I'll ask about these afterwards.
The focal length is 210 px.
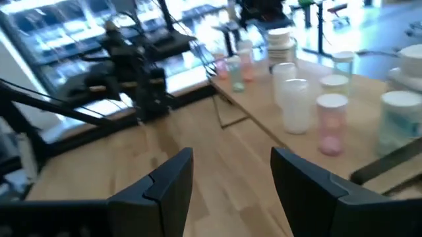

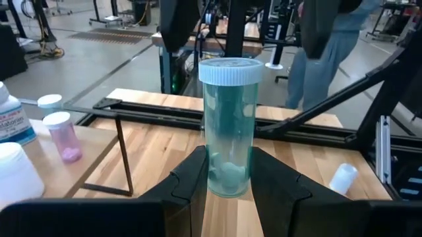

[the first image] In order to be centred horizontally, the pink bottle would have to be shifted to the left.
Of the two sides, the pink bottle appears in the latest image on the left.
